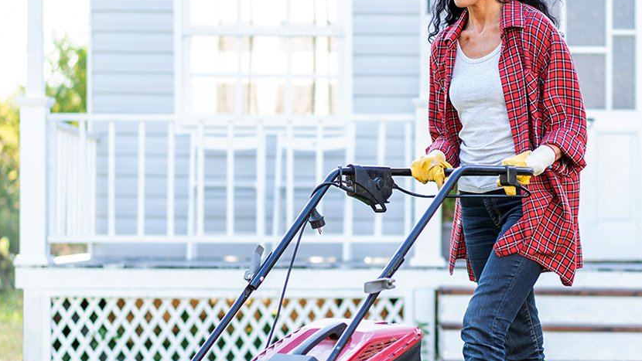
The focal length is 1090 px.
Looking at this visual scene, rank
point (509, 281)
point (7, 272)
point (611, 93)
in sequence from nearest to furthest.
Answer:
point (509, 281), point (611, 93), point (7, 272)

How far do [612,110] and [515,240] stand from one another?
4231mm

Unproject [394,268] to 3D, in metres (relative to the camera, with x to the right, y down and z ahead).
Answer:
(0.18, 0.22, 2.70)

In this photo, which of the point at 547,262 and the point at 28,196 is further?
the point at 28,196

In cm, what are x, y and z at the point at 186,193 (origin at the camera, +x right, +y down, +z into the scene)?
(-86, 9, 705)

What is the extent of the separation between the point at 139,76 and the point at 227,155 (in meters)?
0.82

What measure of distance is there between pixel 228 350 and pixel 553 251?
3.19 m

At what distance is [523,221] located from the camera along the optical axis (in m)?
2.91

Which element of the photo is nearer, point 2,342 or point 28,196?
point 28,196

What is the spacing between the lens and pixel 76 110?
17020 millimetres

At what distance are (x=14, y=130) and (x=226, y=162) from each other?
9643mm

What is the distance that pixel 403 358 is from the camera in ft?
9.21

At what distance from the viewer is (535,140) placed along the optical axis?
2.99 m

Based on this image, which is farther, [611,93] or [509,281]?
[611,93]

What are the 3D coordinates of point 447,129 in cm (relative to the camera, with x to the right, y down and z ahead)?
(37, -15, 320)

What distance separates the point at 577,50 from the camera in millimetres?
6883

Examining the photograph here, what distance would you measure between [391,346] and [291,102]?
437cm

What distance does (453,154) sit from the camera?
10.4 ft

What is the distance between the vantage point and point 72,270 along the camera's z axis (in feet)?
18.7

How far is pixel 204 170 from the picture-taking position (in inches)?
277

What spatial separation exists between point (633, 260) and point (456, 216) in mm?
3974

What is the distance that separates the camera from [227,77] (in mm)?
7066

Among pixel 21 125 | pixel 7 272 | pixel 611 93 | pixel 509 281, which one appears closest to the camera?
pixel 509 281
